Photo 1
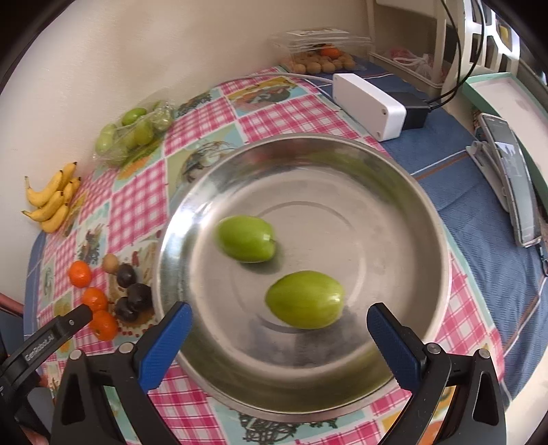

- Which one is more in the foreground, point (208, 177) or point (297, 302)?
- point (297, 302)
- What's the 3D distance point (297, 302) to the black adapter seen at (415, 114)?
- 0.262 m
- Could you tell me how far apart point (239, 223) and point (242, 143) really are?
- 0.142 m
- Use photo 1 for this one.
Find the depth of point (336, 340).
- 0.142 m
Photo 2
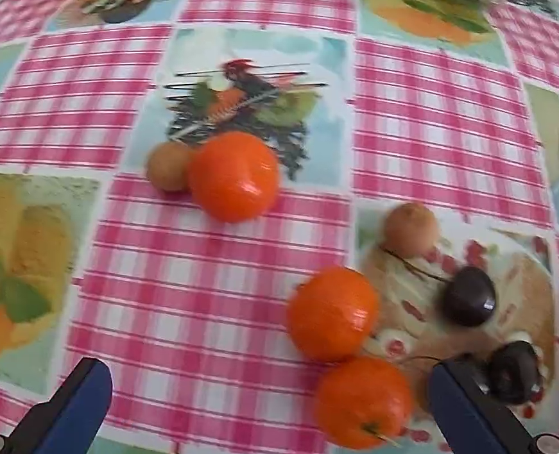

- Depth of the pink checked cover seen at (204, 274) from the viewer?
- 0.176 m
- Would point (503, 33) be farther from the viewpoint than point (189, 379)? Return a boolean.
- true
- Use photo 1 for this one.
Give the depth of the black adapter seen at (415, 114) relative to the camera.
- 0.186 m
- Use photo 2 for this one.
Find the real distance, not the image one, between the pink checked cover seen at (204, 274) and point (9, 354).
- 0.111 m
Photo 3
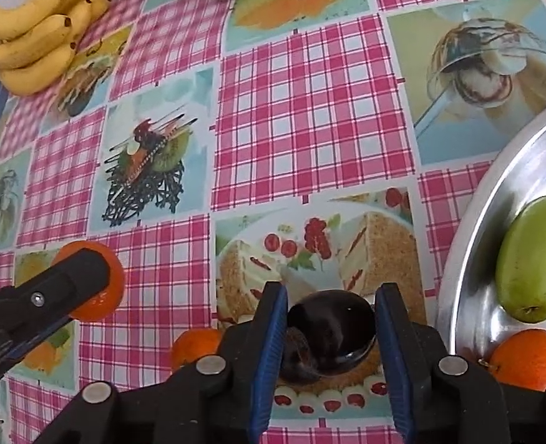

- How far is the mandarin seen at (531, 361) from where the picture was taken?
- 0.116 m
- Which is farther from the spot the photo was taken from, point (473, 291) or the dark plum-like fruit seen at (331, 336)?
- point (473, 291)
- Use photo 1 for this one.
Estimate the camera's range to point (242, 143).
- 0.246 m
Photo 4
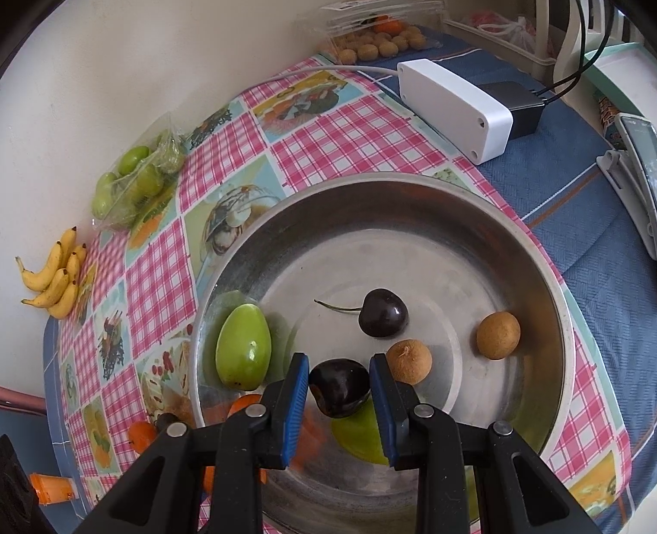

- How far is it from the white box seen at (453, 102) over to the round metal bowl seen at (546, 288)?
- 0.146 m
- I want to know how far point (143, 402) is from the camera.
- 0.208 m
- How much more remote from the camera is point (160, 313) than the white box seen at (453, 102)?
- 0.079 m
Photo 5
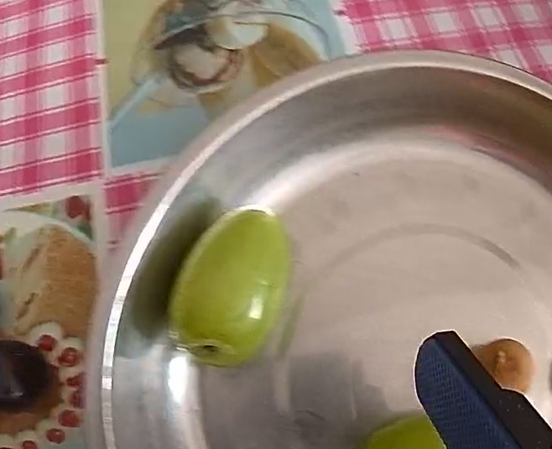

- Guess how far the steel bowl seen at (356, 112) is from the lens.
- 0.199 m
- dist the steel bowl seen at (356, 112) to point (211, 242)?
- 0.077 m
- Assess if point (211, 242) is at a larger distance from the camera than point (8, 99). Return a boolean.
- false
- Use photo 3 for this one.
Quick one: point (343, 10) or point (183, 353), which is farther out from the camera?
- point (343, 10)
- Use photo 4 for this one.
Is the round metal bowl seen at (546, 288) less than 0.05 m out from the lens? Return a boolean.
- false
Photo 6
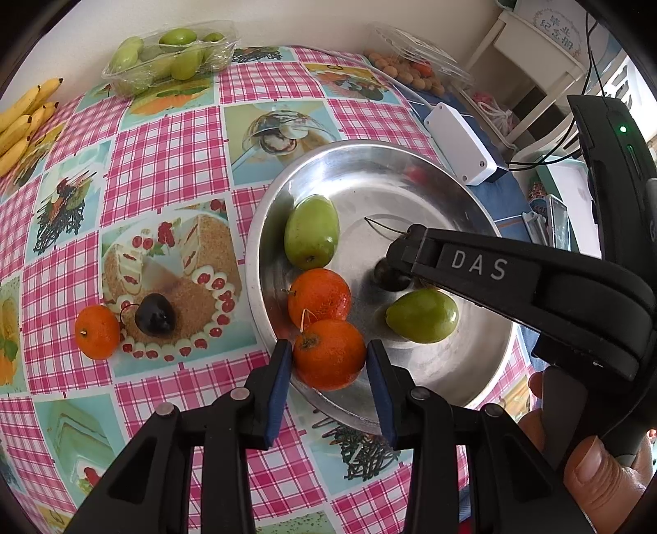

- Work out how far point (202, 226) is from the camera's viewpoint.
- 0.171 m
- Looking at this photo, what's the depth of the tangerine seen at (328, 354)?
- 0.110 m
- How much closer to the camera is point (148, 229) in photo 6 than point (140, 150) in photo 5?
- 0.060 m
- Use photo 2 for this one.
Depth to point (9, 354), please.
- 0.156 m
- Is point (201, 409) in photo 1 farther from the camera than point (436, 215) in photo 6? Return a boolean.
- false
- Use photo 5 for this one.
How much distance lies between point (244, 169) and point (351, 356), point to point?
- 0.082 m
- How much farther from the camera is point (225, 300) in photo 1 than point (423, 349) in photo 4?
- 0.043 m
